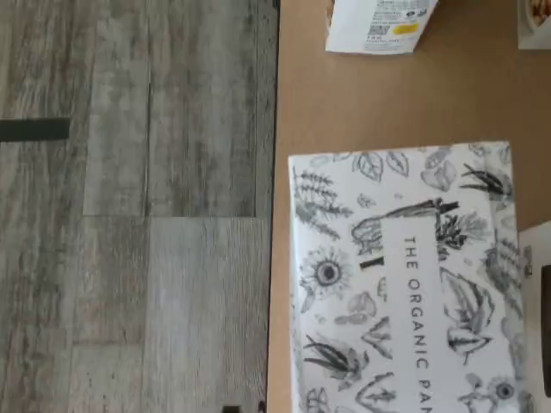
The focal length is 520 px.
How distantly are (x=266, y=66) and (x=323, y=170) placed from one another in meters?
0.299

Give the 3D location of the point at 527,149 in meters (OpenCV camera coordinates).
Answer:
(0.157, -0.043, 0.335)

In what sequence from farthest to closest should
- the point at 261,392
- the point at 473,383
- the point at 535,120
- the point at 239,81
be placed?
the point at 239,81 → the point at 261,392 → the point at 535,120 → the point at 473,383

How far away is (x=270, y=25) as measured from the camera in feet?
1.419

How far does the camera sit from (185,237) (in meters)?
0.404

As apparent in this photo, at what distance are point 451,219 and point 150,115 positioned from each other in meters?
0.327

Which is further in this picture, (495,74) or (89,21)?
(89,21)

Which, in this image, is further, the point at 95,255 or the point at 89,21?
the point at 89,21

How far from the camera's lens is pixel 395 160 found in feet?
0.486

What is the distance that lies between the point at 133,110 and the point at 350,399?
0.343m

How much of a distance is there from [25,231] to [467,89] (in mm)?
341

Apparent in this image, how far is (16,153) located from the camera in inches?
16.42

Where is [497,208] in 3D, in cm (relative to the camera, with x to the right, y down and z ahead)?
(5.9, -0.2, 14.4)

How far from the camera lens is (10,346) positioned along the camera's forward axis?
392mm

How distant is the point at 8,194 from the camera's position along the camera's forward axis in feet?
1.350

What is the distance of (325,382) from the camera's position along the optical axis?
13.9cm

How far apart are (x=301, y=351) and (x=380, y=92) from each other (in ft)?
0.782

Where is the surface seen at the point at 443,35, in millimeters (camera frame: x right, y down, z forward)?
(107, -120, 347)

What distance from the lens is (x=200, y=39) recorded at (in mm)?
431

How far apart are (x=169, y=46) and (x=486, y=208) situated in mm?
352

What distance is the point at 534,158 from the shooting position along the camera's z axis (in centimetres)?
33.4

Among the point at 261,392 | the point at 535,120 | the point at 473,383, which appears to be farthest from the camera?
the point at 261,392
